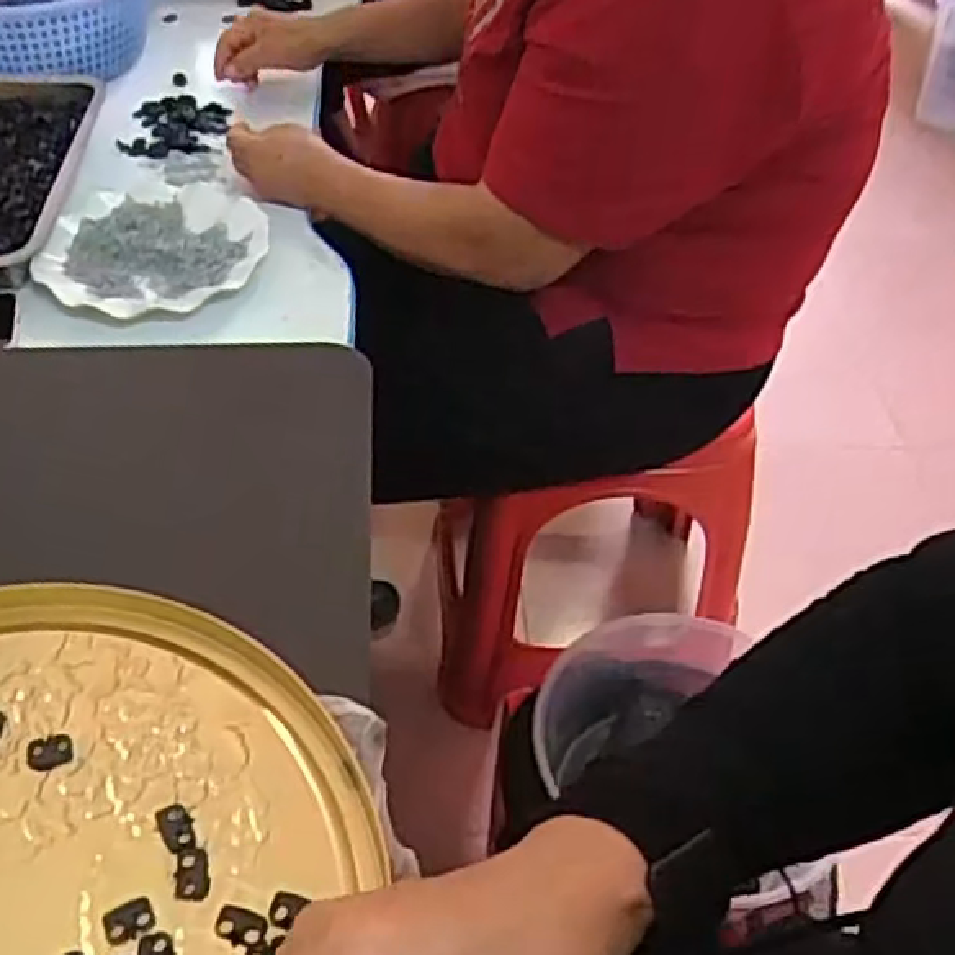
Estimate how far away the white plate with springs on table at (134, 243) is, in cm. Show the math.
Edges: (29, 267), (268, 238)
Physical span ~ 20.0 cm
Span in the image = sqrt((268 - 29)**2 + (267 - 238)**2) = 241 px
Focal length ~ 1070 px
Depth = focal length * physical span / span in the image = 1070 * 20.0 / 241 = 88.8 cm
